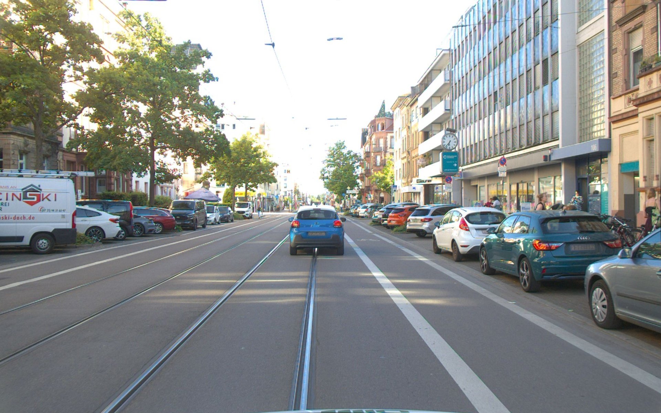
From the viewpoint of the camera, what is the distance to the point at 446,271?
42.5ft

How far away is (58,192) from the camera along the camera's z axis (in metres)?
18.5

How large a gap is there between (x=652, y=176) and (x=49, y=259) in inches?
780

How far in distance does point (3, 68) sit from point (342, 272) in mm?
12715

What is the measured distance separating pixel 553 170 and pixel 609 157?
724 cm

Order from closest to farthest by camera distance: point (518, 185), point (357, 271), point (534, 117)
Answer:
1. point (357, 271)
2. point (534, 117)
3. point (518, 185)

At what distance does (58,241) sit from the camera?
60.9 ft

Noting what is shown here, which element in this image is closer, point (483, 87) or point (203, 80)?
point (203, 80)

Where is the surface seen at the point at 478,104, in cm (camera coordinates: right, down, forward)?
(1130, -743, 4398)

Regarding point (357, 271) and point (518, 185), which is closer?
point (357, 271)

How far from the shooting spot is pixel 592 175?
94.3 feet

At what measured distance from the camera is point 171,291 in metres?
9.86

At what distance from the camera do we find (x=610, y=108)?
79.1 feet

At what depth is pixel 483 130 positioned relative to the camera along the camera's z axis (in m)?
42.7

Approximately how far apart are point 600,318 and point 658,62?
14.7 metres

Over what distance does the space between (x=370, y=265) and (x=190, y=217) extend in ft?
82.3

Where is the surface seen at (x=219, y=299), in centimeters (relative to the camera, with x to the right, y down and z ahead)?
(-187, 148, 893)

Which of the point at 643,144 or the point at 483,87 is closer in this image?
the point at 643,144

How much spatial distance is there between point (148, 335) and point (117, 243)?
17.9 metres

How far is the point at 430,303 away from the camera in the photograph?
8698mm

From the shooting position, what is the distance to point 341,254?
1668cm

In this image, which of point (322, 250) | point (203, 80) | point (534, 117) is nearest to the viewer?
point (322, 250)

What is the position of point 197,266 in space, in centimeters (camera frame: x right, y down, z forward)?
(-340, 149, 1361)
